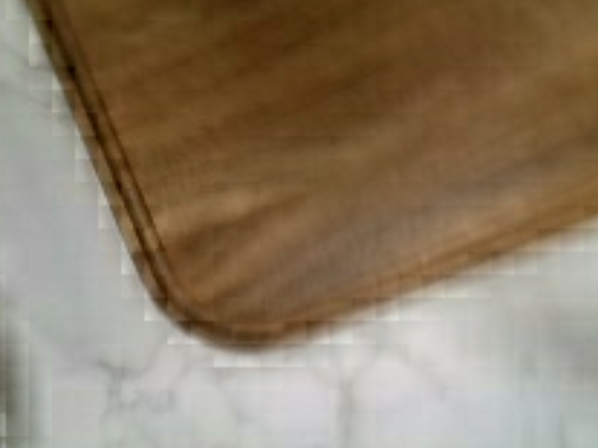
camera range to the point at 134,293 (centimetres) ... 42
camera range to the point at 587,82 (centimetres) ... 40
direct distance the cutting board located at 434,108–the point at 587,82 (centimetres) ... 7
the point at 203,114 z-depth (centimetres) ... 41
